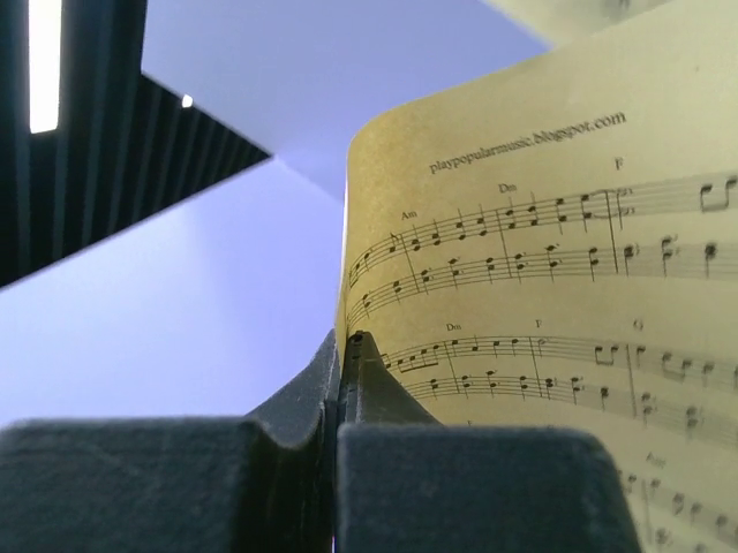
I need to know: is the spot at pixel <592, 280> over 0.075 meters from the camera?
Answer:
Yep.
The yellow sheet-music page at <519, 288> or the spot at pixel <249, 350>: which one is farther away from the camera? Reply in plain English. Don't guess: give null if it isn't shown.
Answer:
It's the spot at pixel <249, 350>.
